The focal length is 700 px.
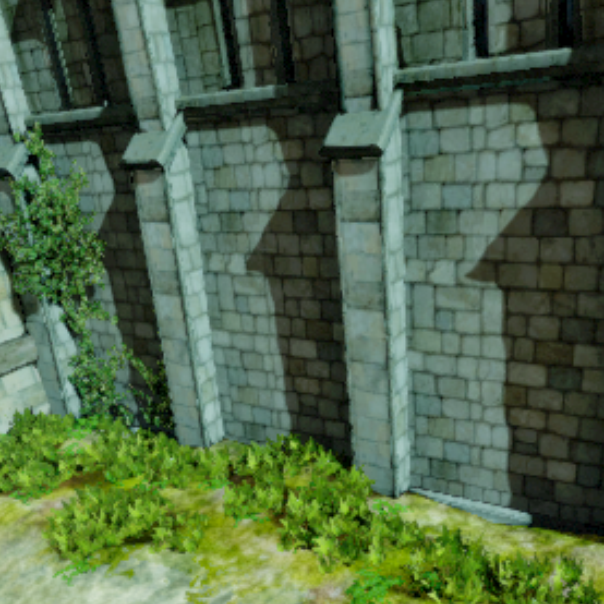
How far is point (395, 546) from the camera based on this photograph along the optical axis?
326 inches

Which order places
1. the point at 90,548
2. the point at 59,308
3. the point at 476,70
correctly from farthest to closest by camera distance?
1. the point at 59,308
2. the point at 90,548
3. the point at 476,70

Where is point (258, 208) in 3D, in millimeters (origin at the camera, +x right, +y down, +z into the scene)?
(-615, -1300, 10805)

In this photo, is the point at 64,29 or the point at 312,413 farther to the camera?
the point at 64,29

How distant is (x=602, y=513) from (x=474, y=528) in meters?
1.66

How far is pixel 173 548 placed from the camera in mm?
9022

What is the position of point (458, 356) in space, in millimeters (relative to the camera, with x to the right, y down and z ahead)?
(2134, 784, 9293)

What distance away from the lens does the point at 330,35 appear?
9548 millimetres

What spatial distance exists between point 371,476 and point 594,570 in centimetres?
341

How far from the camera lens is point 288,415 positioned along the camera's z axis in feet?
37.1

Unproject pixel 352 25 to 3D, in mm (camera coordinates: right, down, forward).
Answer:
(631, -3184, 8874)

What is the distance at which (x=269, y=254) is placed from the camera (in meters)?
10.9

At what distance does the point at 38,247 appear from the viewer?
1340cm

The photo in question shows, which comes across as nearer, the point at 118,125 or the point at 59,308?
the point at 118,125

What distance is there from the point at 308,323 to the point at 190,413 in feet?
9.32

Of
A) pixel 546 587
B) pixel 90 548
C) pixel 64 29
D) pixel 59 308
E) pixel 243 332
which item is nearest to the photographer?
pixel 546 587

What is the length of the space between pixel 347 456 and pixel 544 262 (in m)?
4.08

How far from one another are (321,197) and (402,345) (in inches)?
93.0

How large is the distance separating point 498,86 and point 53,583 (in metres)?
8.32

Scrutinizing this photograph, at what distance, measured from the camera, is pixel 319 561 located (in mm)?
8225

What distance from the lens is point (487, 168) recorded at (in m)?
8.65

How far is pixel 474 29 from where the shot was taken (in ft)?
27.9
